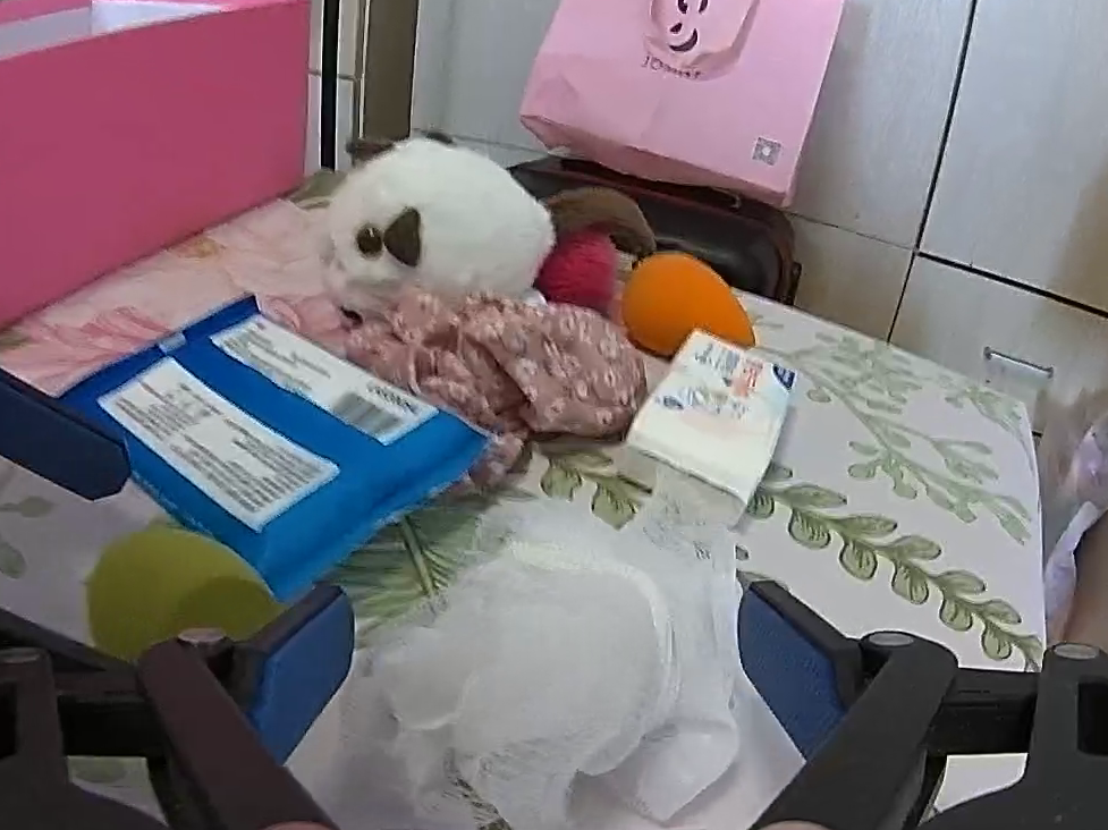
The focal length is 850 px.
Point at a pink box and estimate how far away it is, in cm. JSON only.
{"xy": [28, 146], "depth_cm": 27.5}
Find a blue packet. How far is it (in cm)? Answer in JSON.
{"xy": [268, 443], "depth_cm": 22.5}
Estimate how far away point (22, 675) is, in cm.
7.8
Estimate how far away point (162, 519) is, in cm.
22.2
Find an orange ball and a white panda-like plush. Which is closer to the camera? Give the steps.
Orange ball: pixel (677, 295), depth ≈ 32.0 cm
White panda-like plush: pixel (438, 218), depth ≈ 28.8 cm
Comparison: 28.8 < 32.0
Answer: white panda-like plush
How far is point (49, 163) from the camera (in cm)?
28.8
